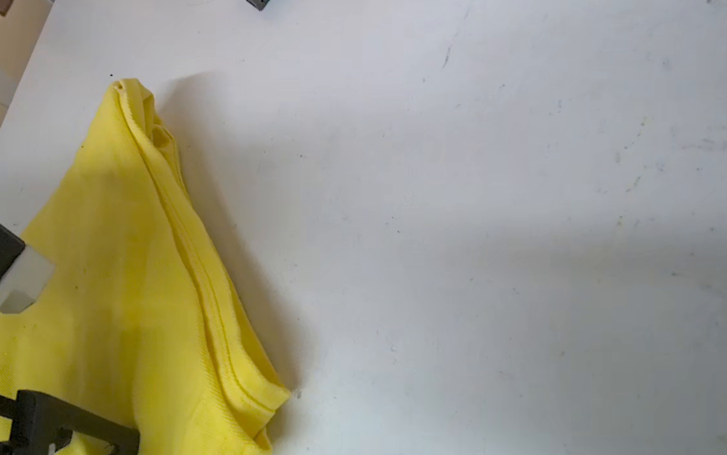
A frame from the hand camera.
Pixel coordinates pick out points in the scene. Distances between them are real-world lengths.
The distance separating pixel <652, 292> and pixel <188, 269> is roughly 26.0 centimeters.
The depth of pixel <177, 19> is 45.6 centimeters.
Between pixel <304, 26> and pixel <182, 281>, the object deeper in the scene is pixel <304, 26>.
